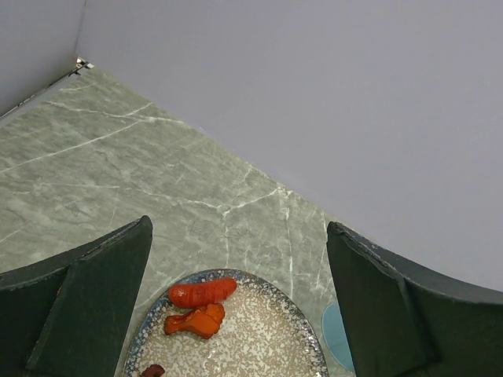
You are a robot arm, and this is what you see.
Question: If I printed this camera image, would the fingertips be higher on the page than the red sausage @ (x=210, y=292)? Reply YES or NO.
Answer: YES.

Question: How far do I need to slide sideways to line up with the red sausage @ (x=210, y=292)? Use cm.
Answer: Left by 4.4 centimeters.

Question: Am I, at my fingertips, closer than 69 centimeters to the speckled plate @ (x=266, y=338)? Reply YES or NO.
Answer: YES.

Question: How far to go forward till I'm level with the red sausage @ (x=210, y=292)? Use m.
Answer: 0.060 meters.

